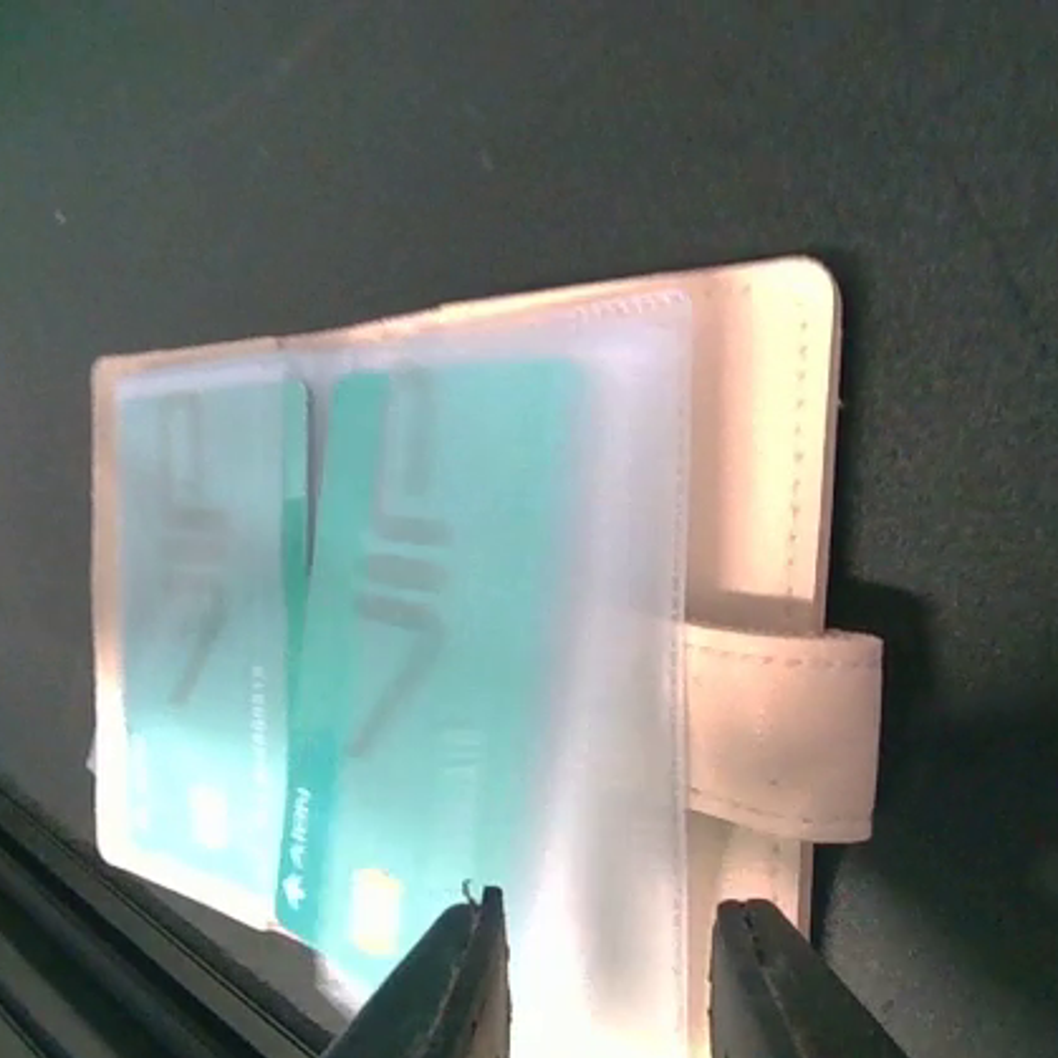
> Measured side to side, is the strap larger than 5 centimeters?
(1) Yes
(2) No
2
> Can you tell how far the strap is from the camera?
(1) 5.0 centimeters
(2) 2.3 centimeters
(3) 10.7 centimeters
3
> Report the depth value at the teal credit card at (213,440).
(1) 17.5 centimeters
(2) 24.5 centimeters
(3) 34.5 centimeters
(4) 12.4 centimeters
1
